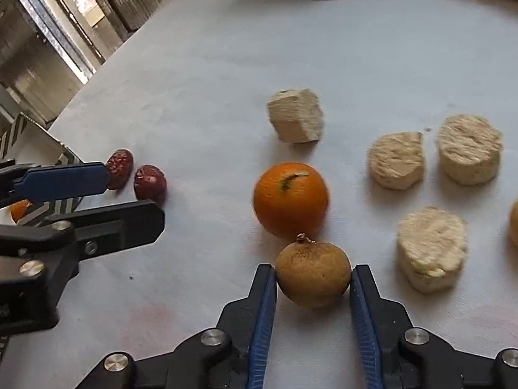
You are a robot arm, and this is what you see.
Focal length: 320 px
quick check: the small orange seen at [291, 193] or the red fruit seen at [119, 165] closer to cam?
The small orange.
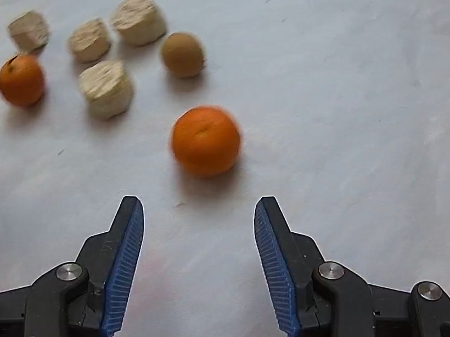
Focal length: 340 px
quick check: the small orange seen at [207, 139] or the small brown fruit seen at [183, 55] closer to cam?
The small orange.
